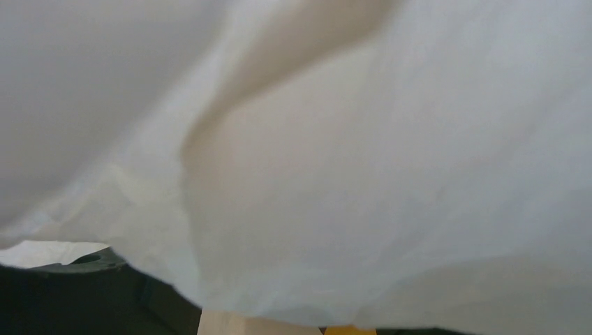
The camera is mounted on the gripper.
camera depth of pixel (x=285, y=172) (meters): 0.193
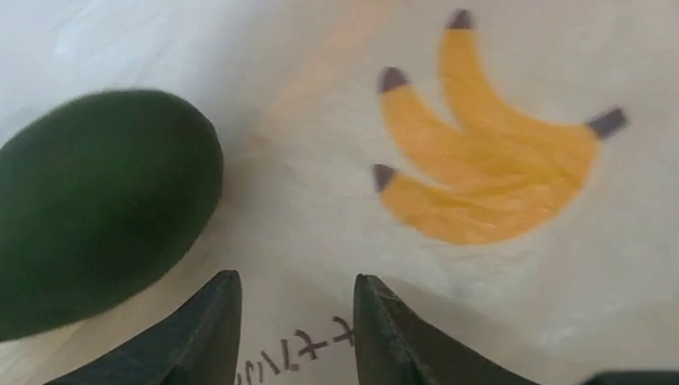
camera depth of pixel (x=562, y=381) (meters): 0.135
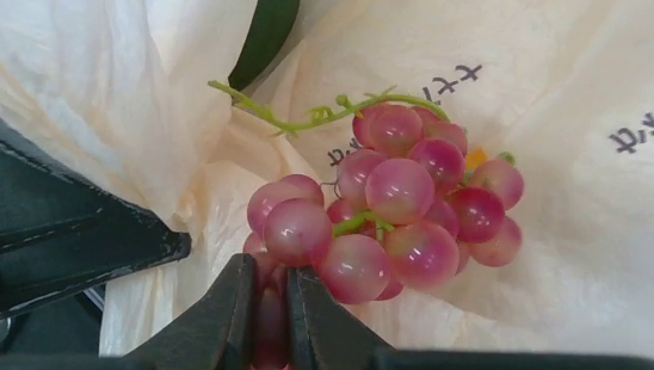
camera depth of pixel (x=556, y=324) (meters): 0.209
